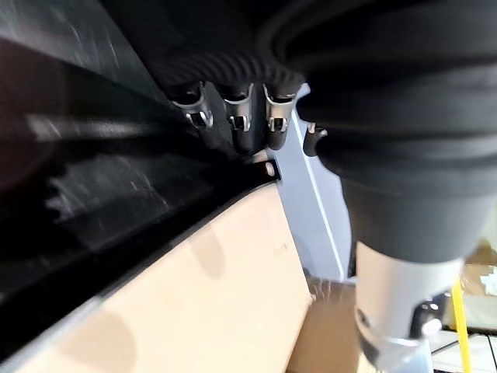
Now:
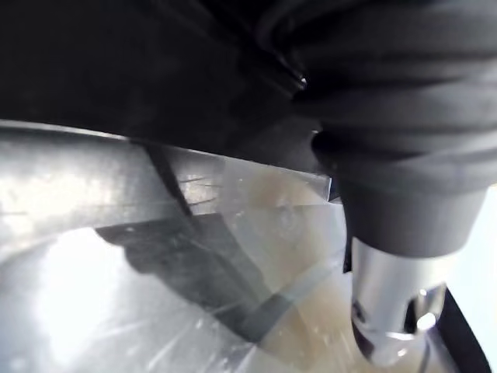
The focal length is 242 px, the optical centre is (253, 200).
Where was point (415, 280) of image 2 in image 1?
moved
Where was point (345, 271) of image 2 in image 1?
on the gripper
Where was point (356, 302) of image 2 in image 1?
on the gripper
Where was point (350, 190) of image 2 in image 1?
on the gripper
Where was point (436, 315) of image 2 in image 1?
moved
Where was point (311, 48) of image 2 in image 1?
on the gripper
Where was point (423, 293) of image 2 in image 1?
moved
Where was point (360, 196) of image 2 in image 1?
on the gripper
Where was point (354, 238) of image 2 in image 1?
on the gripper
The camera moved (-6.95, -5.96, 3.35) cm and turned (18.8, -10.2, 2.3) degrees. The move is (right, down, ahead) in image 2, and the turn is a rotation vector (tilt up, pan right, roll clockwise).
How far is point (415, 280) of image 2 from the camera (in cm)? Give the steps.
Match in image 1: it moved, so can't triangulate
Depth by eye ≈ 8.8 cm
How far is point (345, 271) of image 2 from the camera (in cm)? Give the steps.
Match in image 1: it moves with the camera, so can't triangulate
Depth by eye ≈ 10.9 cm
